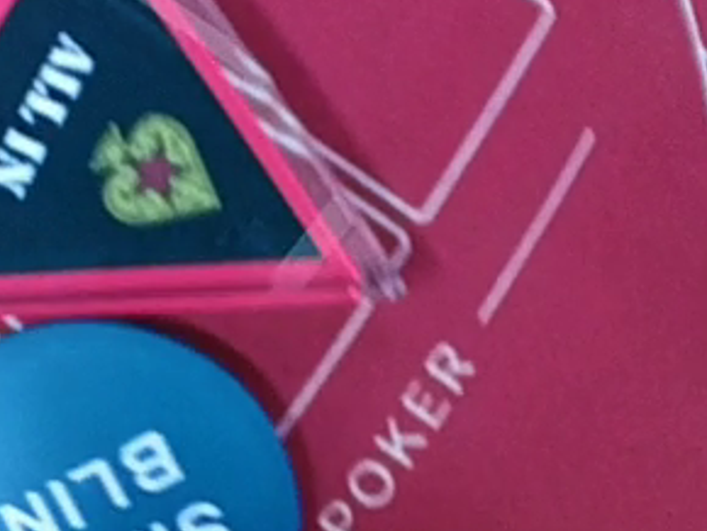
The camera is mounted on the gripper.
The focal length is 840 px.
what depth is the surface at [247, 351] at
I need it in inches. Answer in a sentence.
The distance from the camera to the surface at [247, 351] is 3.8 in.

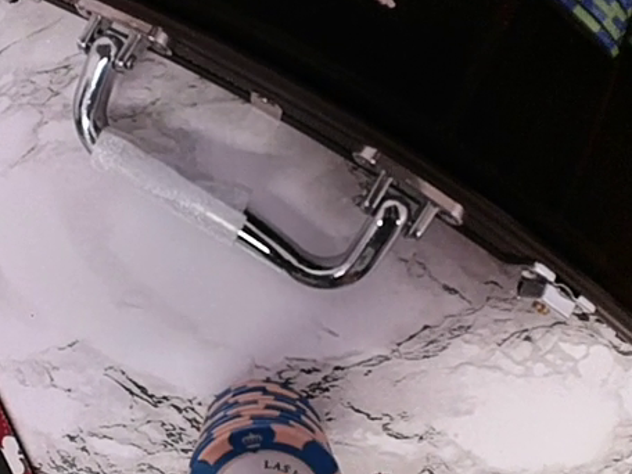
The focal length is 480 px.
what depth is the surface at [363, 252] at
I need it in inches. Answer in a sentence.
The distance from the camera to the surface at [363, 252] is 5.3 in.

